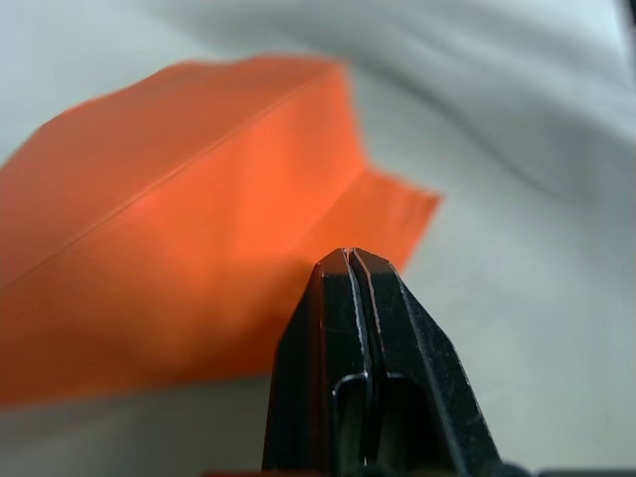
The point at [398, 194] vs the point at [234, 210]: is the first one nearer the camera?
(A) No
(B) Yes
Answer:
(A) No
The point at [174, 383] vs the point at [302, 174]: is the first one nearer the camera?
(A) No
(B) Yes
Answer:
(B) Yes
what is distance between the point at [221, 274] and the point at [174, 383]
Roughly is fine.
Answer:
1 in
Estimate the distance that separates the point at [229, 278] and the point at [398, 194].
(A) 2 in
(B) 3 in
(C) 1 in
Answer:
(B) 3 in
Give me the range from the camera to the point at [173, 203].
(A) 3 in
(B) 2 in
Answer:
(A) 3 in
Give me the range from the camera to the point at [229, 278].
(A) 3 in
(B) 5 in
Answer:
(A) 3 in
